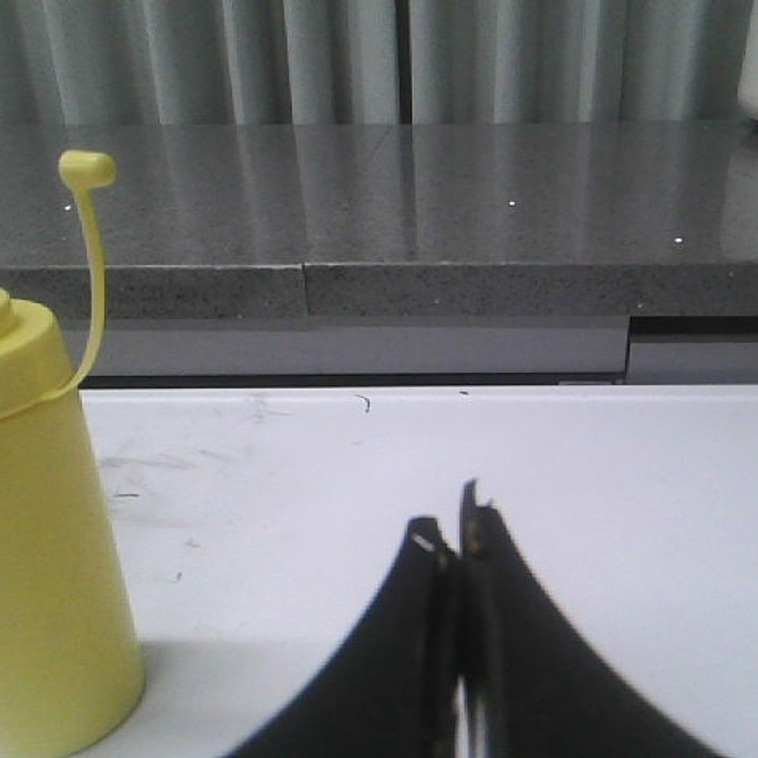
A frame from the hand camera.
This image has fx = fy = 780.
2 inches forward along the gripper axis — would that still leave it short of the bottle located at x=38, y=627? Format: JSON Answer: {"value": true}
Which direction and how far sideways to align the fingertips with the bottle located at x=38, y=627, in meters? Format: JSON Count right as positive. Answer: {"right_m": -0.142}
